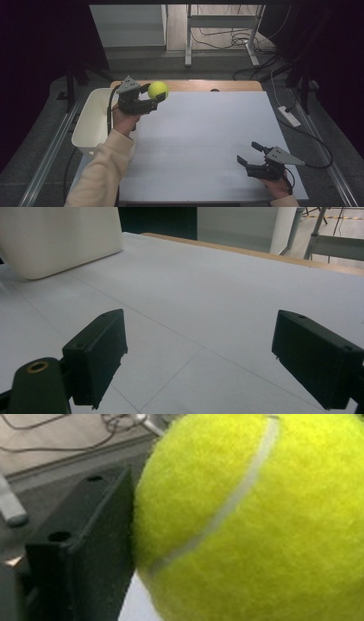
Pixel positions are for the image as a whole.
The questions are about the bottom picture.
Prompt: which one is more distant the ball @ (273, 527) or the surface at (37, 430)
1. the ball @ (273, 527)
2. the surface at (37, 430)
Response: 2

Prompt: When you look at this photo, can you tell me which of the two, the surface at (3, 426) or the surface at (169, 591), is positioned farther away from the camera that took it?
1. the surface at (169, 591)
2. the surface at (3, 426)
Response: 2

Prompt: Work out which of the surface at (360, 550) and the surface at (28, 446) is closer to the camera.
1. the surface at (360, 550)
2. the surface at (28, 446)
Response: 1

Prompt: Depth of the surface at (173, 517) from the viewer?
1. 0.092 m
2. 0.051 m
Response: 1

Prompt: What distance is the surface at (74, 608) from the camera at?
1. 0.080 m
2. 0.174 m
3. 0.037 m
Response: 1

